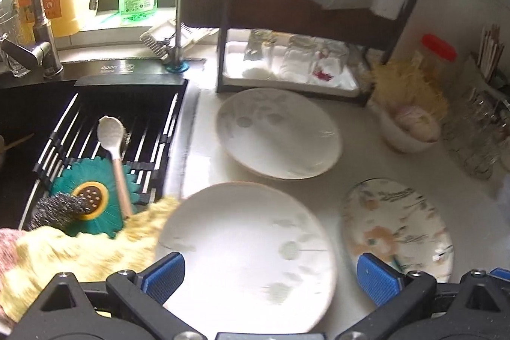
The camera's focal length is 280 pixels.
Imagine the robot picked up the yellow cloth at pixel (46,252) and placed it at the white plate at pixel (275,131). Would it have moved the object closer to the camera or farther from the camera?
Farther.
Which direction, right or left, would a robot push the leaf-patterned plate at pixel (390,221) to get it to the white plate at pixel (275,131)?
Left.
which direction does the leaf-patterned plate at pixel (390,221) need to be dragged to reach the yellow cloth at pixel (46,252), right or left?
Left.
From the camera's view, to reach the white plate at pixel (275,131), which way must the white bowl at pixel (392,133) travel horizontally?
Left.
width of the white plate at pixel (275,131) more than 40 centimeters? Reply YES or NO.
NO.
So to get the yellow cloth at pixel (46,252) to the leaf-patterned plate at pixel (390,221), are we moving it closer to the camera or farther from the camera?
Farther.
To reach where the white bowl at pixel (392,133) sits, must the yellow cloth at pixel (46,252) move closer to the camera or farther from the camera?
Farther.
